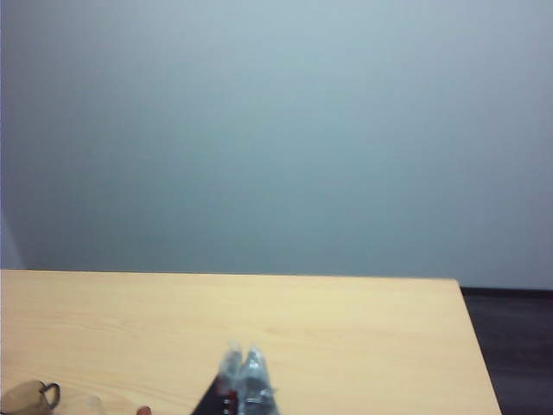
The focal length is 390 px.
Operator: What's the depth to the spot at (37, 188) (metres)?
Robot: 1.873
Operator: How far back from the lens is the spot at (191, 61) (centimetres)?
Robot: 142.5
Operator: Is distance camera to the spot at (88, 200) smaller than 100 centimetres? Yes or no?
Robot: No
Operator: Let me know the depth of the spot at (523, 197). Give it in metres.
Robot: 1.563
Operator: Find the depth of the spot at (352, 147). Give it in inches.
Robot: 60.1
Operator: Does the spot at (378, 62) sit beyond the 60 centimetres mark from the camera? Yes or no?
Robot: Yes
